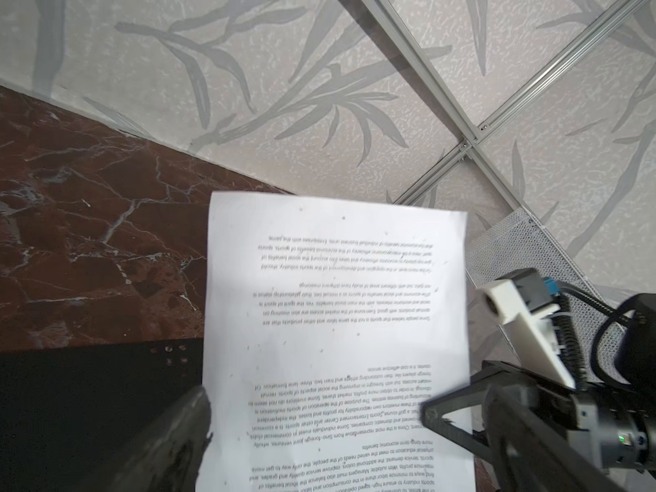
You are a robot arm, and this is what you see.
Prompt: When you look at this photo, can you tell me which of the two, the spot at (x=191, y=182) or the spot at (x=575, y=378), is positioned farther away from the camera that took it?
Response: The spot at (x=191, y=182)

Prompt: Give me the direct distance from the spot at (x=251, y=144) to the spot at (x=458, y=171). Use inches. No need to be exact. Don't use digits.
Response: Twenty-three inches

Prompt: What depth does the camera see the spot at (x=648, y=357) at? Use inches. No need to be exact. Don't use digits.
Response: Seven inches

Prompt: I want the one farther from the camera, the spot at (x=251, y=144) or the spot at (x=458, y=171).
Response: The spot at (x=458, y=171)

